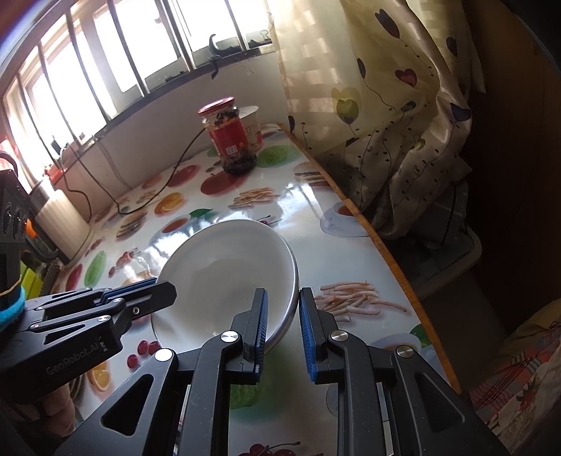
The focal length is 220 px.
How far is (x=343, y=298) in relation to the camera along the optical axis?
17.6 cm

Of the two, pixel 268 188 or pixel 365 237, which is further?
pixel 268 188

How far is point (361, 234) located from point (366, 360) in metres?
0.168

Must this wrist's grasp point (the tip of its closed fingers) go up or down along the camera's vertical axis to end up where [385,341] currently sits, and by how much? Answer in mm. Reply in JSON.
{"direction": "down", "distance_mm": 44}

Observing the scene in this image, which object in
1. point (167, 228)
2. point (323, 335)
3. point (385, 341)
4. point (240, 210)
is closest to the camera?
point (323, 335)

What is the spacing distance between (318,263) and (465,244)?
58.7 cm

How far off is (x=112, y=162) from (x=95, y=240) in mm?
243

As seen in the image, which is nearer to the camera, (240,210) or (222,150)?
(240,210)

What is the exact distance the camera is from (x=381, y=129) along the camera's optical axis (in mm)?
347

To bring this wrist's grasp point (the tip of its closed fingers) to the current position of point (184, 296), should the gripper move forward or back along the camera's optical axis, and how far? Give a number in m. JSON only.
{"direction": "forward", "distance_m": 0.025}

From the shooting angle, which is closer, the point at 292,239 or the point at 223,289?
the point at 223,289

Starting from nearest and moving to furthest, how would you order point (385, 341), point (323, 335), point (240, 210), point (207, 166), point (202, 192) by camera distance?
1. point (323, 335)
2. point (385, 341)
3. point (240, 210)
4. point (202, 192)
5. point (207, 166)

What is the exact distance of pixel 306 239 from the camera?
230 mm

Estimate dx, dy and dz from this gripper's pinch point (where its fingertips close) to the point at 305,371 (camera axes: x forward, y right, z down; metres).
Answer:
(0.015, 0.019, 0.067)

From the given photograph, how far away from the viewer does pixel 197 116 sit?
471 mm

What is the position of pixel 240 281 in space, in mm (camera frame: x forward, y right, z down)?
(159, -30, 32)

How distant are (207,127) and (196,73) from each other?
0.257 metres

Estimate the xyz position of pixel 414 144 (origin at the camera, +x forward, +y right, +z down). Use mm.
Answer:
(342, 269, -188)

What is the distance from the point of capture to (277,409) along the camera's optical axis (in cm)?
12.7

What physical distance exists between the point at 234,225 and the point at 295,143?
0.320 meters

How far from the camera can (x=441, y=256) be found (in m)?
0.477

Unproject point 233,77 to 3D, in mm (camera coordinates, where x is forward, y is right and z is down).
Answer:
(422, -118, -405)

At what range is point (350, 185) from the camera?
17.34 inches

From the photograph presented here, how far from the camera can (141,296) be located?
0.390ft

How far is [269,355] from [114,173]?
2.194 feet

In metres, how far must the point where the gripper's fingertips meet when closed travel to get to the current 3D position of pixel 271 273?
0.021

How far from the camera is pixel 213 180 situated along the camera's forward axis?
1.281 ft
